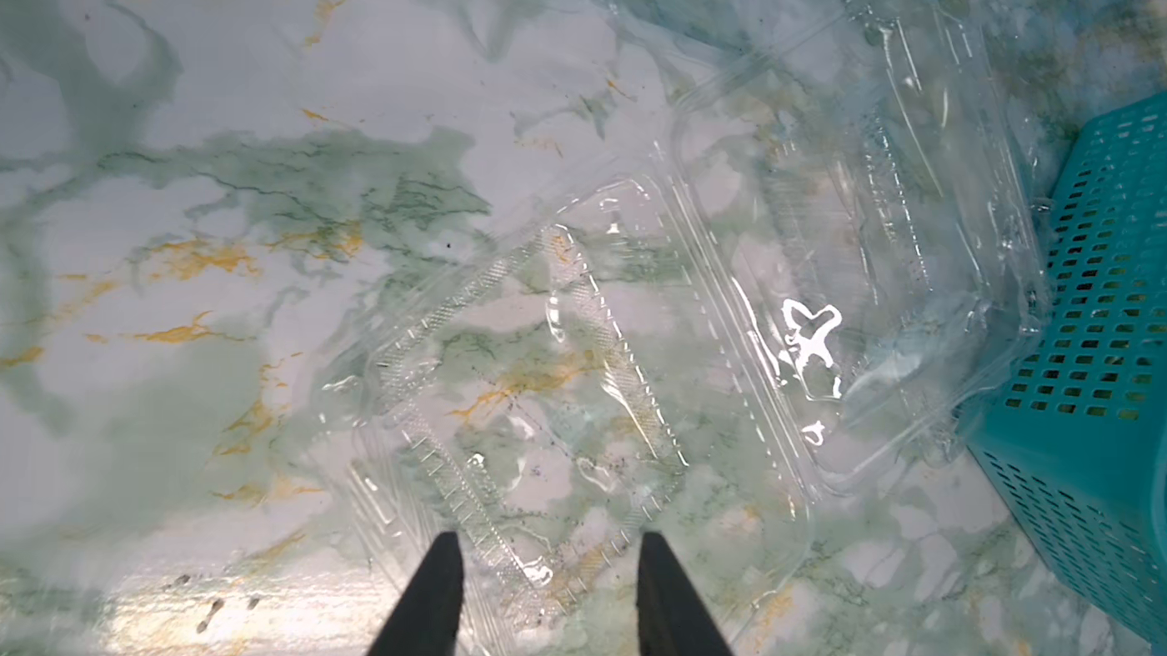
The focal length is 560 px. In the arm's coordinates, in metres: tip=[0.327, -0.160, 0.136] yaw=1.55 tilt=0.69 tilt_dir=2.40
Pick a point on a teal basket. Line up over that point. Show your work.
Teal basket: pixel (1142, 441)
Going straight down, the gripper lands at: (376, 407)
Offset right in the image ≈ 0.342 m
Offset up in the image ≈ -0.034 m
Image right, in the arm's axes = (cos(yaw), sin(yaw)) = (cos(1.55), sin(1.55)) = (0.021, 1.000)
Image up, in the arm's axes = (-sin(yaw), cos(yaw)) = (-1.000, 0.021)
Move = offset right · image right + offset up · image up = 0.342 · (0.021, 1.000) + (-0.034) · (-1.000, 0.021) = (0.041, 0.341) m
Target = tip + move = (0.327, -0.160) + (0.041, 0.341) = (0.368, 0.181) m
Length of the move = √(0.041² + 0.341²) = 0.343 m
Already lined up (within 0.02 m)? 0.343 ≥ 0.02, so no
